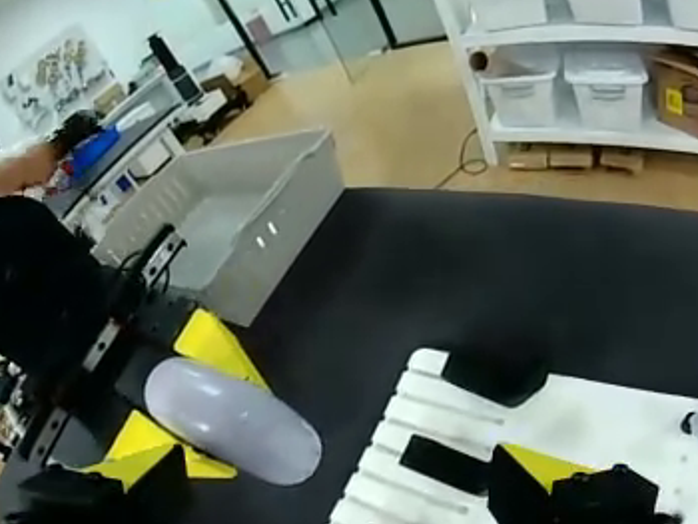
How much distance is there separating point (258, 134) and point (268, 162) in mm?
2670

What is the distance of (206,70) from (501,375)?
13.872ft

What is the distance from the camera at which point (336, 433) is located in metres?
0.28

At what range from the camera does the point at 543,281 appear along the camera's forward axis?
0.984ft

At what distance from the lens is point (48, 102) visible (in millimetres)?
3147

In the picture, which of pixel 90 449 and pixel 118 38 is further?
pixel 118 38

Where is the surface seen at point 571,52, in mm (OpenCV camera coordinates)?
(842, -830, 1319)

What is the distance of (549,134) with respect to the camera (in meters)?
1.44

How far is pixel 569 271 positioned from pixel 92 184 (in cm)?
138.7

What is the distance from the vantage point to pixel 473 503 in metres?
0.20

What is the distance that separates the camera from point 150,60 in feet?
12.02

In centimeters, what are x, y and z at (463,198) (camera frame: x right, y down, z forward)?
(11.4, -6.5, 40.8)

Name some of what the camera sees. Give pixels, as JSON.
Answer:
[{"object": "case", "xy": [232, 421]}]

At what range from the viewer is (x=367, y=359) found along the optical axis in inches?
12.53

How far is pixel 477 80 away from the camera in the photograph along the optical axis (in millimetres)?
1414

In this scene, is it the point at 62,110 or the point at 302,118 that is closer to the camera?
the point at 302,118

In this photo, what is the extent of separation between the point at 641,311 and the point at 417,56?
3146mm

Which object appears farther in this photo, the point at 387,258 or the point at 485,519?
the point at 387,258
